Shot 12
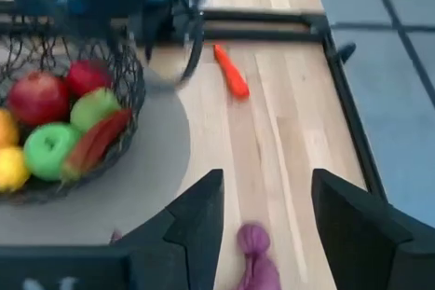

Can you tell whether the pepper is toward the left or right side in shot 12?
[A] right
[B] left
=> B
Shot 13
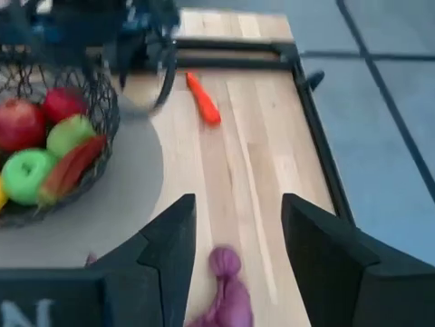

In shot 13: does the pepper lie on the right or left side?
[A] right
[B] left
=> B
